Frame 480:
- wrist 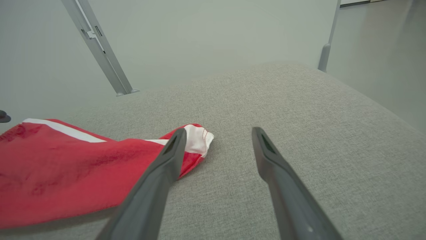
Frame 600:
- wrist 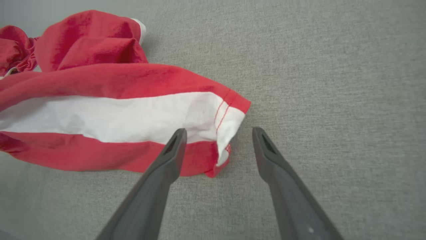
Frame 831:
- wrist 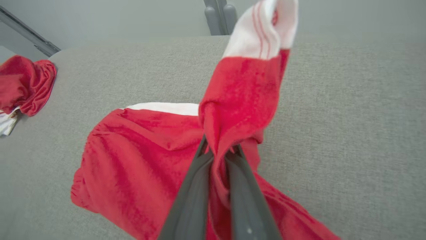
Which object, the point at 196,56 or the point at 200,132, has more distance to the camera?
The point at 196,56
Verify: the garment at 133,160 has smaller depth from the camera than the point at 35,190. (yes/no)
Yes
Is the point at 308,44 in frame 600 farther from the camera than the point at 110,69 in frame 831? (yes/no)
No
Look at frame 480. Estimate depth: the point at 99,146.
0.184 m
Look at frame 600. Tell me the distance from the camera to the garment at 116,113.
0.133 m
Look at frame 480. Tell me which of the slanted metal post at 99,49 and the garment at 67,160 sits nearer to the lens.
The garment
